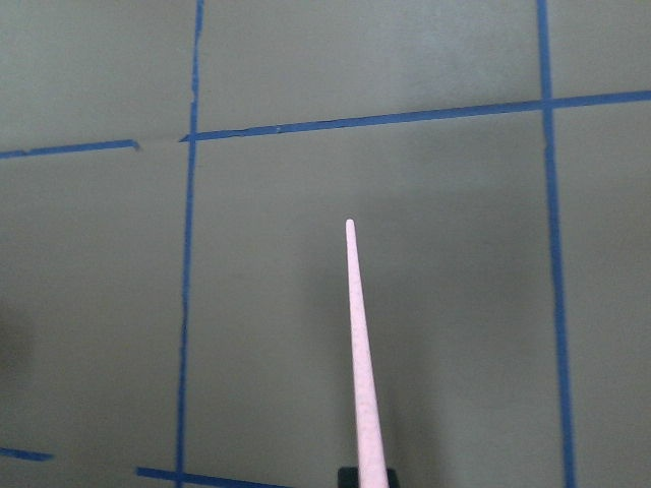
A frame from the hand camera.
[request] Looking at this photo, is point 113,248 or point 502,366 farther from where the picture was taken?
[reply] point 113,248
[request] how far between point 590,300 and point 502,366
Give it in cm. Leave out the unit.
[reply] 10.1
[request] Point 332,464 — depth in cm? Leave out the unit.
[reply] 48.4
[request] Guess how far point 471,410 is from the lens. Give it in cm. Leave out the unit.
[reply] 45.3
